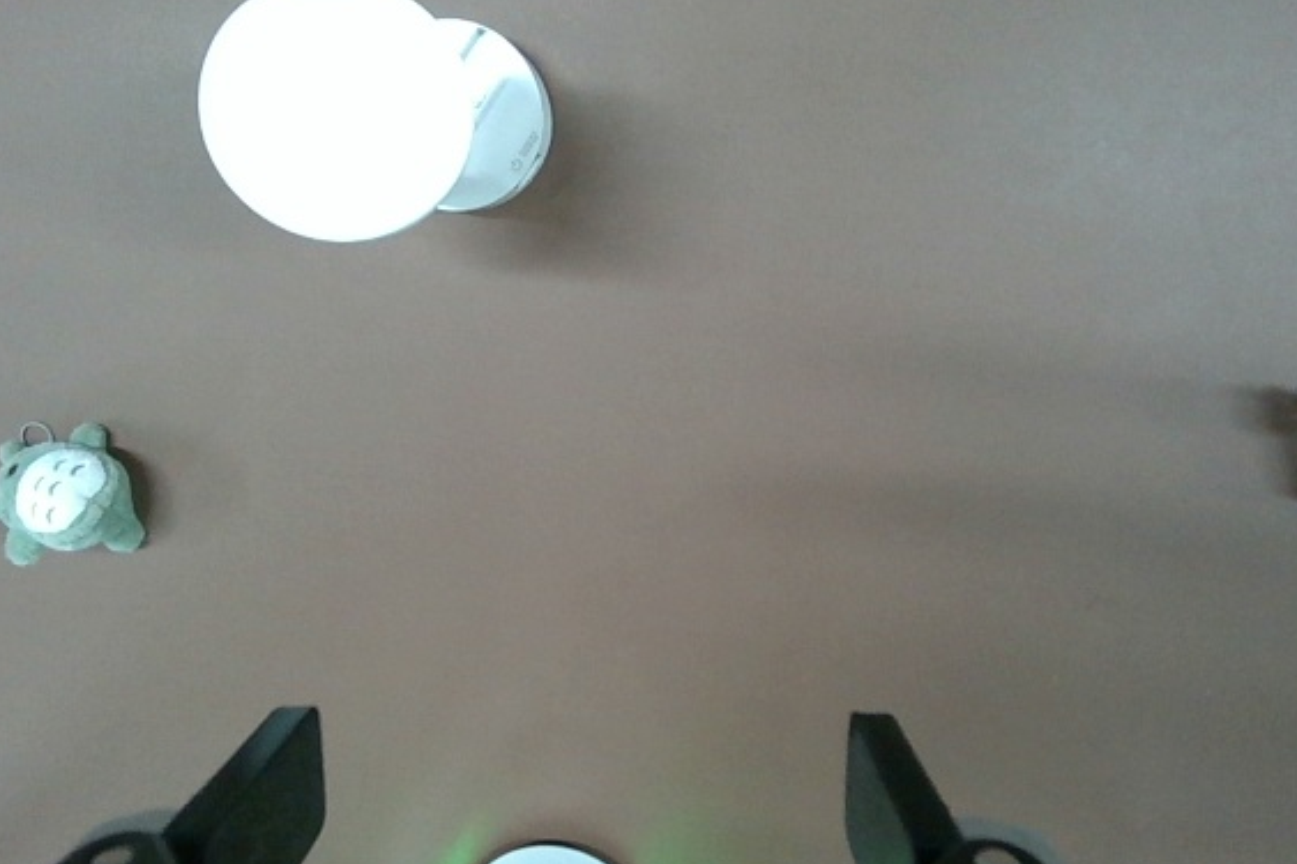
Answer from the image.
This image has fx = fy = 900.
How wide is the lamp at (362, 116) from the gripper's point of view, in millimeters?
110
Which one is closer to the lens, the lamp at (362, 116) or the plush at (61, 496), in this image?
lamp
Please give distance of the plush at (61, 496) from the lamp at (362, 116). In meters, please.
0.407
